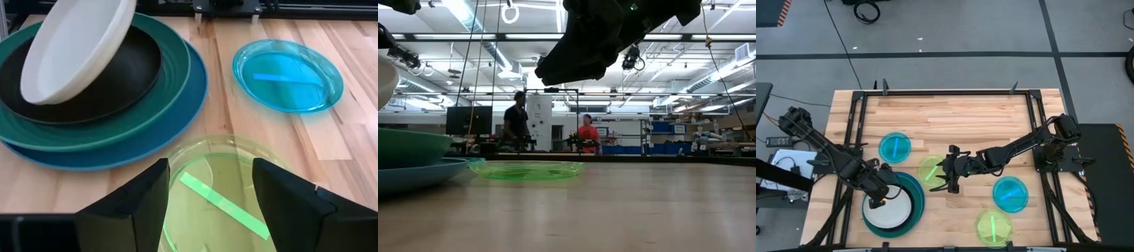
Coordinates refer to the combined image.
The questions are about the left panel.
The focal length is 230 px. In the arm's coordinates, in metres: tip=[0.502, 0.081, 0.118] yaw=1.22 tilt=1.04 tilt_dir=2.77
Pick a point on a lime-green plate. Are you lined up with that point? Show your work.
Lime-green plate: pixel (215, 189)
Where the gripper would land if lowered straight down: (200, 231)
Gap right in the image ≈ 0.015 m
Gap up in the image ≈ 0.041 m
Image right, in the arm's axes = (cos(yaw), sin(yaw)) = (cos(1.22), sin(1.22)) = (0.344, 0.939)
Image up, in the arm's axes = (-sin(yaw), cos(yaw)) = (-0.939, 0.344)
Move = gap right × image right + gap up × image up = 0.015 × (0.344, 0.939) + 0.041 × (-0.939, 0.344) = (-0.033, 0.028) m
Goal = tip + move = (0.502, 0.081) + (-0.033, 0.028) = (0.469, 0.109) m
Length of the move = √((-0.033)² + 0.028²) = 0.043 m
Lined up (within 0.02 m)? 0.043 ≥ 0.02, so no
